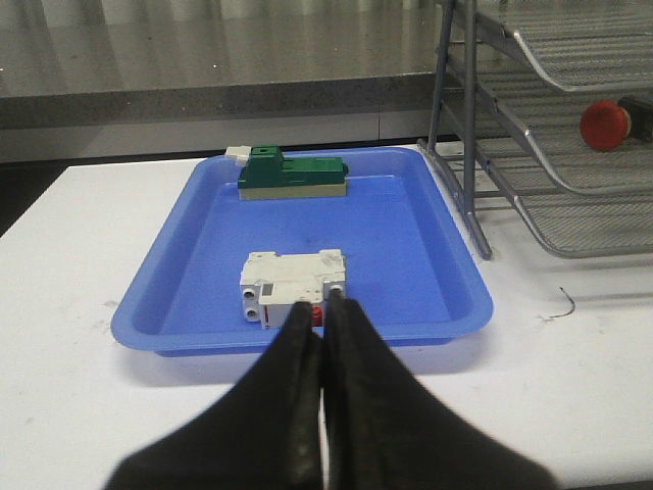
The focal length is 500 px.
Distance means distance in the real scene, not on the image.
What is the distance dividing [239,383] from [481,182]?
53.2cm

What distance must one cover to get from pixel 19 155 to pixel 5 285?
11.94 inches

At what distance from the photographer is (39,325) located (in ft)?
1.30

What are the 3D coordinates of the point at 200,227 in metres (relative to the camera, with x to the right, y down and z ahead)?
(-0.128, 0.005, 0.503)

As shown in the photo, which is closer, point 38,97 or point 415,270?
point 415,270

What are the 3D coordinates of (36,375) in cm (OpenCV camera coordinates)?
(-20.1, 10.5, 34.9)

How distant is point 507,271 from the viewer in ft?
1.40

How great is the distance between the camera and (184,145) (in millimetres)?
683

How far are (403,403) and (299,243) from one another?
40.1cm

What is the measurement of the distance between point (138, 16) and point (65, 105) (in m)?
0.64

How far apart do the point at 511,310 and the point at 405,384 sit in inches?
12.89

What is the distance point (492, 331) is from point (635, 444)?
10.8cm

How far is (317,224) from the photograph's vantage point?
505mm

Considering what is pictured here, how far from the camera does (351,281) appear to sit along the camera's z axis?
41.9 cm

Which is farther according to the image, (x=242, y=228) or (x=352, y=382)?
(x=242, y=228)

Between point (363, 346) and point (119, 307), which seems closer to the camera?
point (363, 346)

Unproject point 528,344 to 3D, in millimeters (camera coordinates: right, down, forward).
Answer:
(139, 85, 349)

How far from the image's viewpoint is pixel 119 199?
0.58 m

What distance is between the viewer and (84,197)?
1.943 ft

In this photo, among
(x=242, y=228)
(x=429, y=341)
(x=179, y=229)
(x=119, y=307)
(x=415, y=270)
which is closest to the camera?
(x=429, y=341)

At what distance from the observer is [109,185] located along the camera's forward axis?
61.7 cm

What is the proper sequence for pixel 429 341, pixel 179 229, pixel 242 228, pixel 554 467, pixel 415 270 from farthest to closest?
pixel 242 228 > pixel 179 229 > pixel 415 270 > pixel 429 341 > pixel 554 467

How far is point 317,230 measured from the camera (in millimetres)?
495
